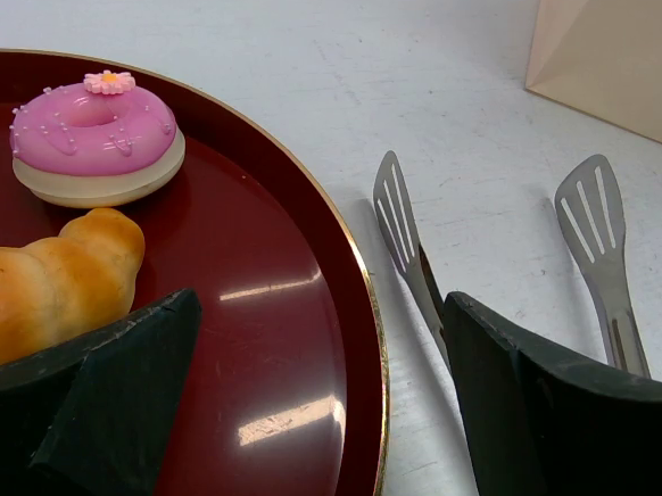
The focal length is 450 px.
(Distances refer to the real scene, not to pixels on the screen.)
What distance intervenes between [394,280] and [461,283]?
35 mm

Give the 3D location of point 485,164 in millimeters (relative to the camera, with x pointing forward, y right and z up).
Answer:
(268, 93, 50)

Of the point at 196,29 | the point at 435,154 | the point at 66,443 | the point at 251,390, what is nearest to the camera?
the point at 66,443

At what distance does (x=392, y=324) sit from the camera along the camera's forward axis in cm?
20.4

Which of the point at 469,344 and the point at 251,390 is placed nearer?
the point at 469,344

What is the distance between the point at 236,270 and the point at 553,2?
0.312m

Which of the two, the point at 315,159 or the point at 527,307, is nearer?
the point at 527,307

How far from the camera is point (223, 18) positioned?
29.6 centimetres

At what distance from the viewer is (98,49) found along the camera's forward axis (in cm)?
26.3

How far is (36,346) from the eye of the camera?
130 millimetres

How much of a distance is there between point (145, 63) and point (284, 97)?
0.085 metres

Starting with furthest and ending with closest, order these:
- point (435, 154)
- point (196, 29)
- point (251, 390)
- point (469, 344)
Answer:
point (196, 29) → point (435, 154) → point (251, 390) → point (469, 344)

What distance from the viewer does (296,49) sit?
292mm

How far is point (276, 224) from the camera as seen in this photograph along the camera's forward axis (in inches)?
8.41

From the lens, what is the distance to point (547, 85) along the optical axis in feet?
0.999

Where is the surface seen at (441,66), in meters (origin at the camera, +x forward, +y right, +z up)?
(0.310, 0.077, 0.126)

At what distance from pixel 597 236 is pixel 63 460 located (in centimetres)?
25.7

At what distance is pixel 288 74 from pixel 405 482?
23.3 centimetres

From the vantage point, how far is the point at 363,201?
23.8cm

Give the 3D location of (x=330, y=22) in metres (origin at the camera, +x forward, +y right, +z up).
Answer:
(0.314, 0.000, 0.159)

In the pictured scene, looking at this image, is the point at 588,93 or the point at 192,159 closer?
the point at 192,159

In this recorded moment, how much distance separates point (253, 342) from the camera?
184 millimetres
